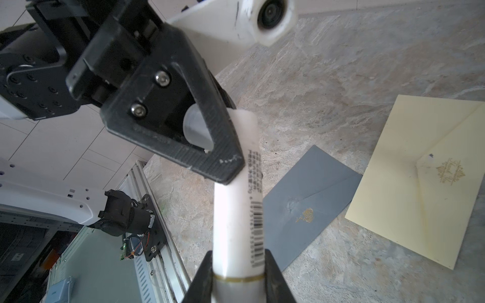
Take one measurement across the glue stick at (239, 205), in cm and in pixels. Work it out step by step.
Physical size ≈ 2.4 cm
Edges: (213, 205), (262, 205)
Apparent size = 262 − 213 = 49 px
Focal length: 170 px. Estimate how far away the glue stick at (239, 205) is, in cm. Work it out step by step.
Distance from the camera = focal length × physical size ÷ apparent size = 170 × 2.4 ÷ 49 = 8.3 cm
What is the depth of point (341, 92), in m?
0.357
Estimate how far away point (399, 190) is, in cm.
24.3
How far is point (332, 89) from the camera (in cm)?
37.1
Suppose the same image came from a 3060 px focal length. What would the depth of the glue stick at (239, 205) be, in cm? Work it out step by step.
Distance from the camera = focal length × physical size ÷ apparent size = 3060 × 2.4 ÷ 49 = 149.9 cm
